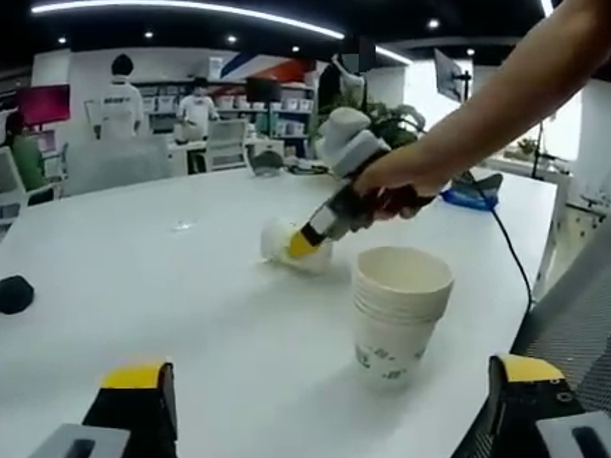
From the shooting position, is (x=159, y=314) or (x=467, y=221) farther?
(x=467, y=221)

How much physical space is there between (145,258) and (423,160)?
0.434 m

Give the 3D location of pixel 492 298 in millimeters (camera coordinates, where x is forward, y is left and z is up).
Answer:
(340, -250, -96)

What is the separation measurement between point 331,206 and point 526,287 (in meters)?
0.324

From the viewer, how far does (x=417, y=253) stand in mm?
231

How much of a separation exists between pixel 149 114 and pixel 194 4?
6.855 ft

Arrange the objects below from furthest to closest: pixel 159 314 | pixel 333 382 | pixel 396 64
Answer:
1. pixel 396 64
2. pixel 159 314
3. pixel 333 382

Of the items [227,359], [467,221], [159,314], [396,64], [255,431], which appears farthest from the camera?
[396,64]

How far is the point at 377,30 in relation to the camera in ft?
14.329

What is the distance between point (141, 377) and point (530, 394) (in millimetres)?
129

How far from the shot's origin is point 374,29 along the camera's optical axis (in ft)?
14.135

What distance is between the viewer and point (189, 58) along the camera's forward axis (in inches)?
182.68

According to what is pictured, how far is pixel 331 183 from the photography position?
1017 mm

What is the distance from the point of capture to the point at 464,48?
439.5 centimetres

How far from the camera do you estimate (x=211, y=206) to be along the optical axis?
2.424 feet

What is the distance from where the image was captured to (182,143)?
123.13 inches

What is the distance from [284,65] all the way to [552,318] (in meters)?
6.488

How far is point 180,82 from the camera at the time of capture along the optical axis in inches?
180.52

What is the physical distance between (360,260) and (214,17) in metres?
5.332

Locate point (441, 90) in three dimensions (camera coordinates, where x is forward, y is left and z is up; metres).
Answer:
(1.883, -0.991, 1.032)

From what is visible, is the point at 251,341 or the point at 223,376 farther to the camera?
the point at 251,341

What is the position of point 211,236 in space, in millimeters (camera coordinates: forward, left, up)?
(545, 176, -14)

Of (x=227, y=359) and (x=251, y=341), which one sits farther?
(x=251, y=341)
